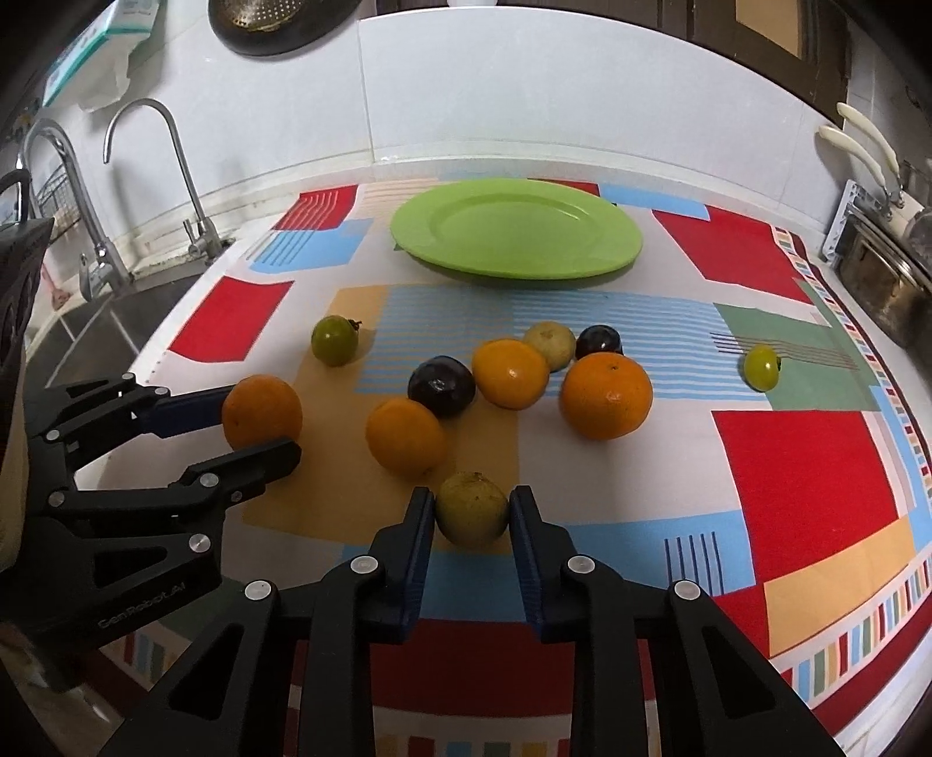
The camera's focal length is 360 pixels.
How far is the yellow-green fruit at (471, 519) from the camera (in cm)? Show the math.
Actual span ≈ 2.5 cm
Edge pixels: (471, 472), (471, 548)
Apparent span = 548 − 472 = 76 px
Depth = focal length × actual span ÷ apparent span = 360 × 2.5 ÷ 76 = 11.8 cm
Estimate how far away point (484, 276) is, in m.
0.250
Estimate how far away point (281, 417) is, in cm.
13.3
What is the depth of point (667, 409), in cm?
17.2
